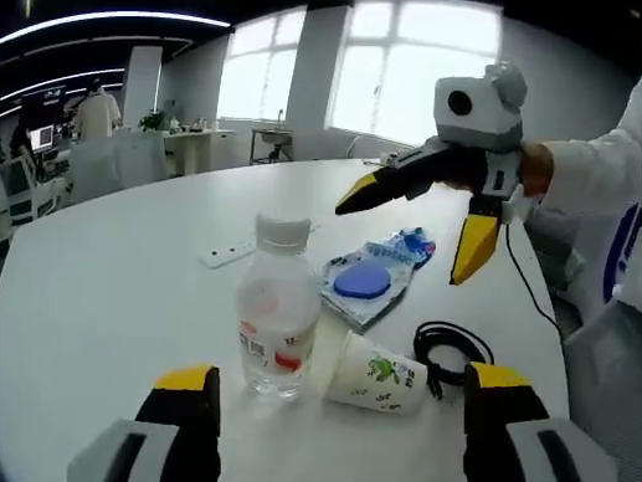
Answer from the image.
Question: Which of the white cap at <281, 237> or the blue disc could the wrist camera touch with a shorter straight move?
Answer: the white cap

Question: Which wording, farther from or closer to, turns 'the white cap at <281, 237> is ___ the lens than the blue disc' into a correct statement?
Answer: closer to

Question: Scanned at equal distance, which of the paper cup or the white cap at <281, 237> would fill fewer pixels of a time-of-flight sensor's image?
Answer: the white cap

